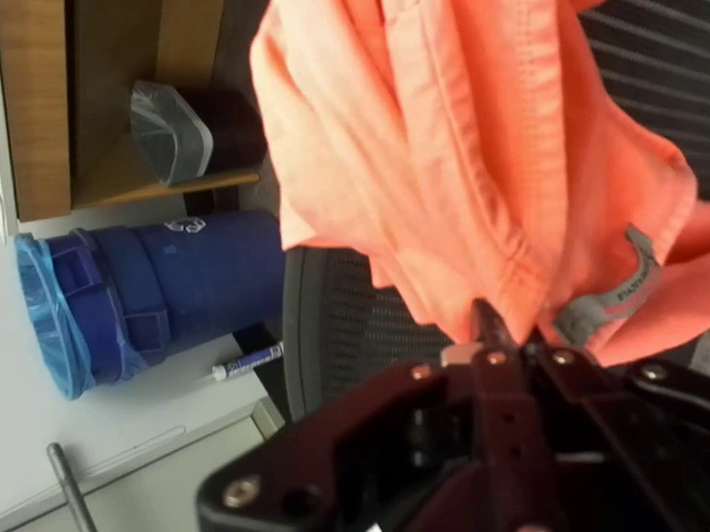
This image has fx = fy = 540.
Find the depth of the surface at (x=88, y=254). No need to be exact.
About 1.7 meters.
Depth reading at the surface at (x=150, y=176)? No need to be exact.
2.0 meters.
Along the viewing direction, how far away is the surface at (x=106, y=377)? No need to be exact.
That's 1.7 meters.
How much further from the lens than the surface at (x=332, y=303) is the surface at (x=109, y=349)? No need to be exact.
1.4 meters, approximately.
